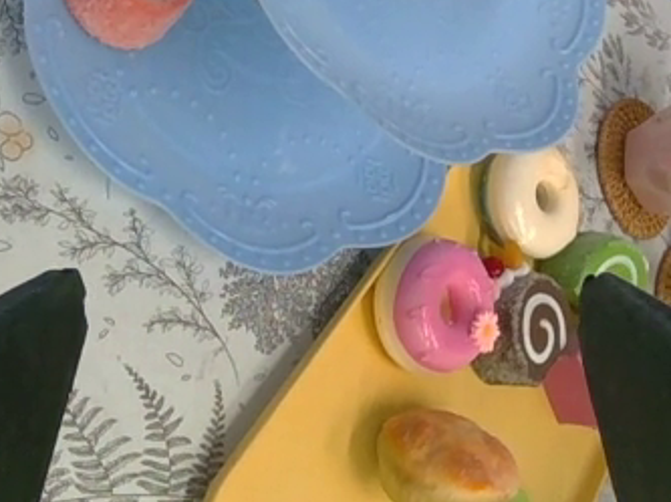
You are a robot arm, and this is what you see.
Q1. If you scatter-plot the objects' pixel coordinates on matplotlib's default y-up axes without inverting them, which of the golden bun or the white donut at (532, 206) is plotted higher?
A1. The golden bun

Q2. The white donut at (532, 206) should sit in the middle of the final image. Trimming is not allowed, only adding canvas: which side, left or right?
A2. Right

